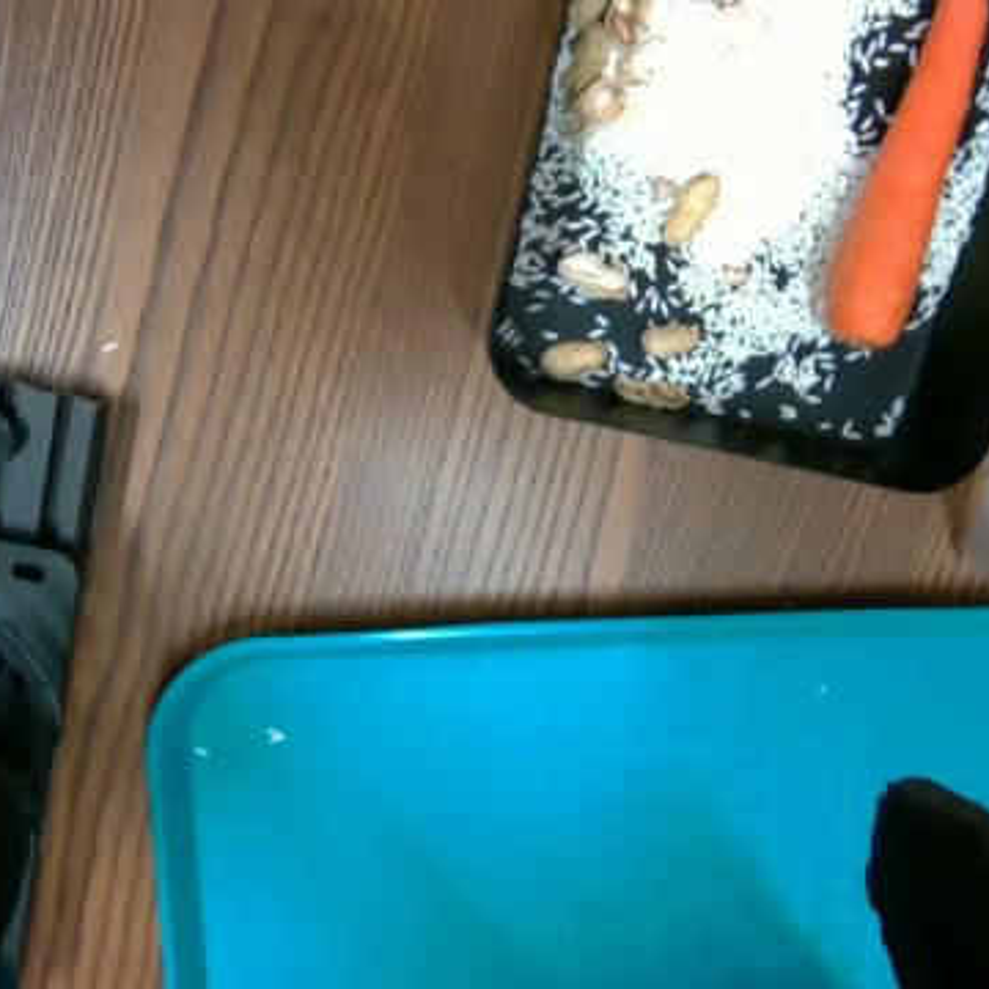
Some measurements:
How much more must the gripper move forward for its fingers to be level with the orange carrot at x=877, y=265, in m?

The approach depth from the fingertips to the orange carrot at x=877, y=265 is about 0.244 metres.

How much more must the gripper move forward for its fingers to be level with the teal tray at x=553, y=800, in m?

The approach depth from the fingertips to the teal tray at x=553, y=800 is about 0.212 metres.

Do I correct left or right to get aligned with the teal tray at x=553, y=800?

To center on the teal tray at x=553, y=800, the arm must translate right.

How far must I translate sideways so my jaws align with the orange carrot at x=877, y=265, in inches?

The off-center distance of the orange carrot at x=877, y=265 from the gripper centerline is 5.9 inches to the right.

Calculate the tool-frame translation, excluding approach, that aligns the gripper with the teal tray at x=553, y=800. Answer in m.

To center the teal tray at x=553, y=800 on the tool axis, the gripper moves 0.043 metres to the right and 0.209 metres down.

